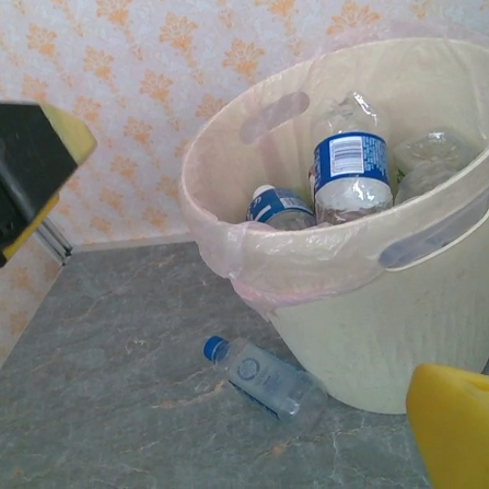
How far off is the bin at (x=374, y=297) from the bottle at (x=281, y=389)? Round it.
Answer: Around 0.20 m, point to point.
gripper aperture needed for the bottle at (x=281, y=389)? Round it.
Answer: 0.05 m wide.
Need to know how long the bottle at (x=281, y=389) is before moving on. Round it.
Answer: It comes to about 0.16 m.
In this picture, how far from the camera is the blue label at (x=352, y=154)? Round it.
Answer: Looks like 0.32 m.
